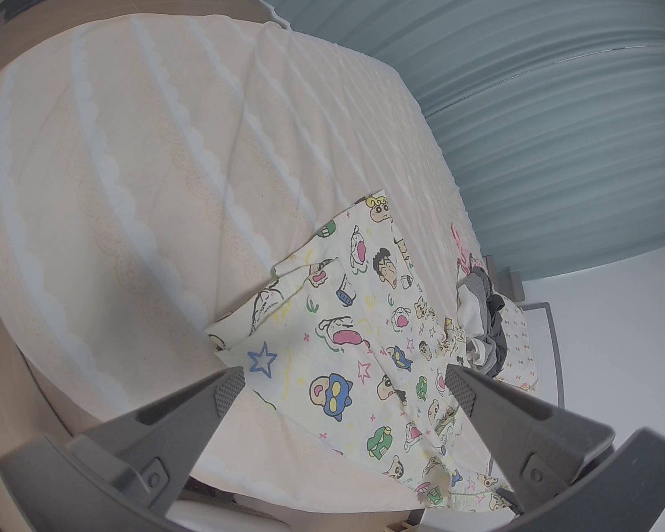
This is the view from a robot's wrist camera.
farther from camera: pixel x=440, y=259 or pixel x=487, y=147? Pixel x=487, y=147.
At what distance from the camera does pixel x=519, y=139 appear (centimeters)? 94.2 centimeters.
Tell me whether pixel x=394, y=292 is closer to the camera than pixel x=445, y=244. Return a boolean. True
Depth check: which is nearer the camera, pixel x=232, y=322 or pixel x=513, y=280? Pixel x=232, y=322.
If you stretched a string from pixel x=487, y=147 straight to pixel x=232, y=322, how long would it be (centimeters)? 163.1 centimeters.
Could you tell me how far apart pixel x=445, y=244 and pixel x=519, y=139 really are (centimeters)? 113.9 centimeters.
